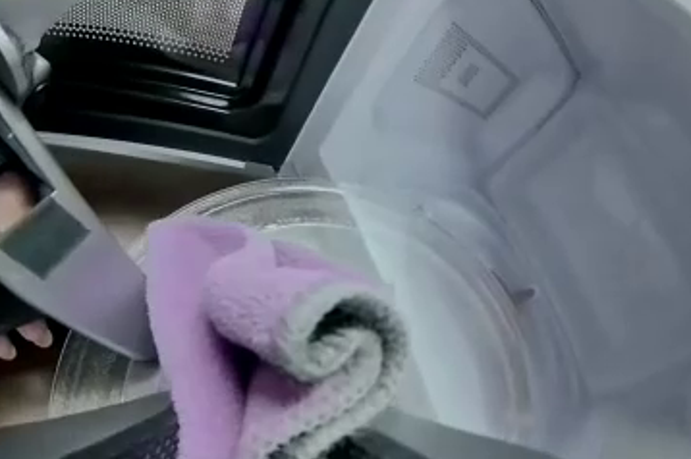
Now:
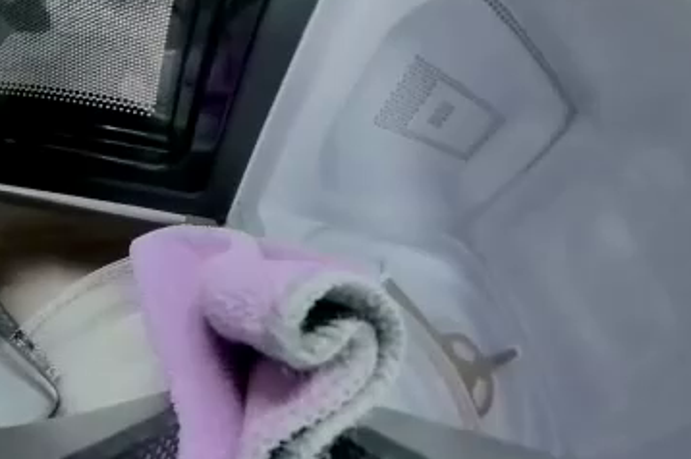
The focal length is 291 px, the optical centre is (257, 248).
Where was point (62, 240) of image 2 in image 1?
[130, 187]
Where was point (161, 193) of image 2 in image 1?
[227, 139]
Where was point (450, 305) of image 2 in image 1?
[476, 246]
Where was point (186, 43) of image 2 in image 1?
[266, 0]
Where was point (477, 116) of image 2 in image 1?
[497, 78]
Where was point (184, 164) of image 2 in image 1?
[253, 112]
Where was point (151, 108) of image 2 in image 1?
[227, 58]
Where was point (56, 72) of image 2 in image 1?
[136, 21]
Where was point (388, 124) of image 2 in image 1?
[425, 81]
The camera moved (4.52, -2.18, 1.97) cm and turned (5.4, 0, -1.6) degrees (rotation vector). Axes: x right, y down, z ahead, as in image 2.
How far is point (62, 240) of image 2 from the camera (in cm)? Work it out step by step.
Match in image 1: (130, 187)
Lens distortion: too large to triangulate
Depth by eye ≈ 18.1 cm
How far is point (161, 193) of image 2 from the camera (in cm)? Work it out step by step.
Match in image 1: (227, 139)
Lens distortion: small
With the camera's turn undone = (227, 139) rotated by (-5.4, 0, 1.6) degrees = (230, 169)
Disparity in x = 230 - 161 = 69 px
Pixels from centre = 230 - 257 = -27 px
Depth = (focal length * move right - pixels from centre * move ahead) / disparity = (291 * 4.52 - (-27) * 1.97) / 69 = (1315.32 - (-53.19)) / 69 = 1368.51 / 69 = 19.8 cm
